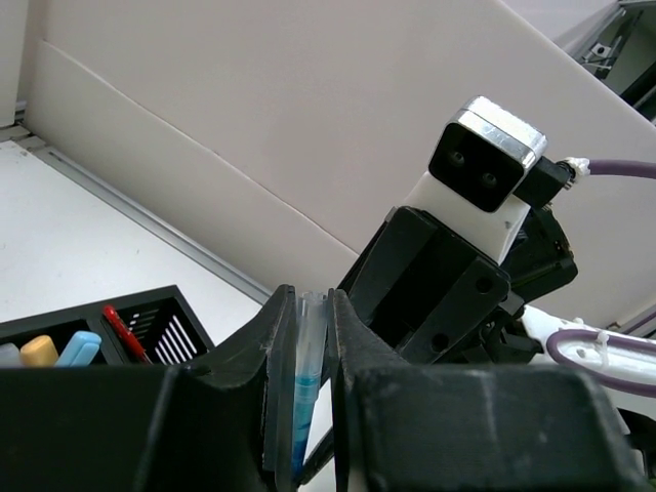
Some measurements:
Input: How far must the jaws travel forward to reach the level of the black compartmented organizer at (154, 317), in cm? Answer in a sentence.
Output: Measured along the approach axis, the fingertips are short of the black compartmented organizer at (154, 317) by 14.0 cm.
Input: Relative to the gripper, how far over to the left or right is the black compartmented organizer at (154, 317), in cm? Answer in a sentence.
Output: The left/right gap between the gripper fingers and the black compartmented organizer at (154, 317) measures 18.8 cm to the left.
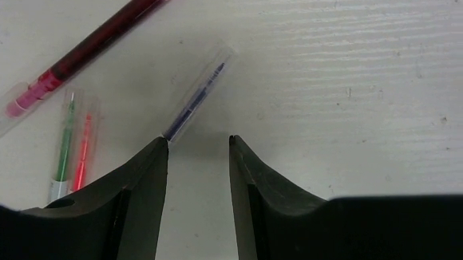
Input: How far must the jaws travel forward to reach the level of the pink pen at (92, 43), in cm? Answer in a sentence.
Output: Measured along the approach axis, the fingertips are short of the pink pen at (92, 43) by 3.1 cm.
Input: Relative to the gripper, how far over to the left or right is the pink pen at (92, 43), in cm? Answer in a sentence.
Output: The left/right gap between the gripper fingers and the pink pen at (92, 43) measures 4.8 cm to the left.
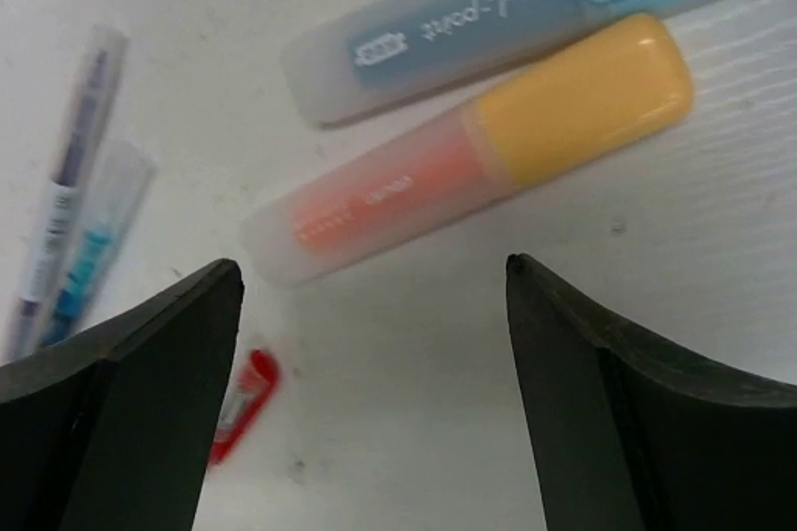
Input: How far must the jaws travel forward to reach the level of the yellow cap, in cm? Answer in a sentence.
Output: Measured along the approach axis, the fingertips are short of the yellow cap by 1.4 cm.
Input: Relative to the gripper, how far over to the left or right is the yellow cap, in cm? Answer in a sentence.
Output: The left/right gap between the gripper fingers and the yellow cap measures 4.5 cm to the right.
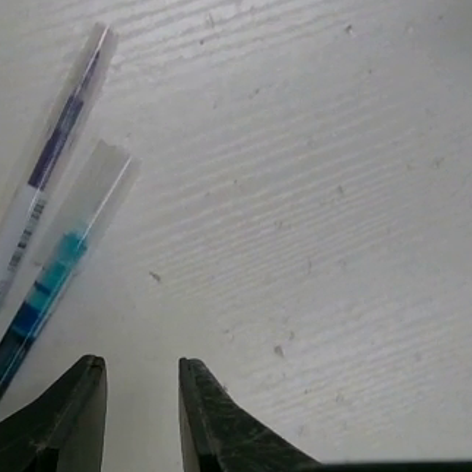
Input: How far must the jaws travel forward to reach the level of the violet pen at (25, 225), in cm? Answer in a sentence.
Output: Measured along the approach axis, the fingertips are short of the violet pen at (25, 225) by 5.3 cm.
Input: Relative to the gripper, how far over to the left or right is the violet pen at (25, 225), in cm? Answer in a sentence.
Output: The left/right gap between the gripper fingers and the violet pen at (25, 225) measures 3.8 cm to the left.
